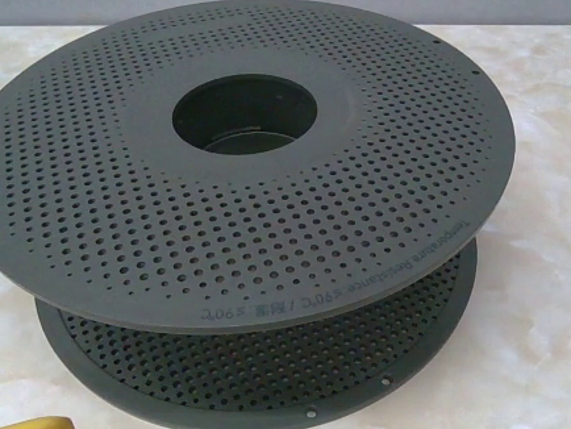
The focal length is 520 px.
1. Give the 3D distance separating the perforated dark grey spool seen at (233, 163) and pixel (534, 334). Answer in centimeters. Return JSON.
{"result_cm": 13.4}
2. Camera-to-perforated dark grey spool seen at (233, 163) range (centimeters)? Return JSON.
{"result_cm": 17.7}
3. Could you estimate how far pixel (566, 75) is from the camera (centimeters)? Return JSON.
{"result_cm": 33.6}
